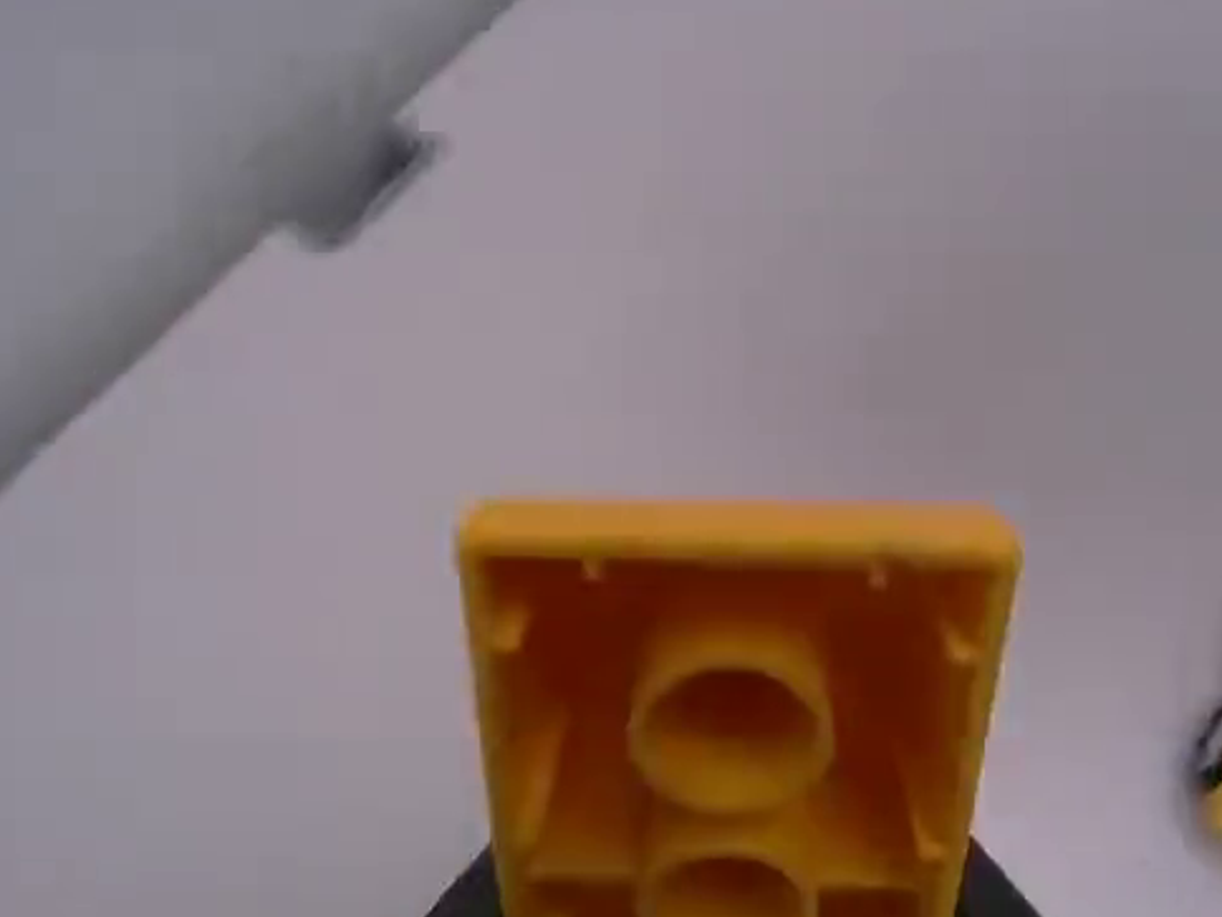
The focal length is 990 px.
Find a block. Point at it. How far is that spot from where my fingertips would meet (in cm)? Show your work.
Where the fingertips would meet: pixel (728, 862), depth ≈ 9.5 cm
Block: pixel (728, 850), depth ≈ 6.6 cm
Forward = object depth - fingertip depth = 6.6 - 9.5 = -2.9 cm
Right of the fingertips ≈ 0.0 cm
Down from the fingertips ≈ -1.1 cm
Distance = √(forward² + right² + down²) = √((-2.9)² + 0.0² + (-1.1)²) = 3.1 cm
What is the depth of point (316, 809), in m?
0.289
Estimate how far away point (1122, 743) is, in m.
0.290
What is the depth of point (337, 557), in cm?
32.4
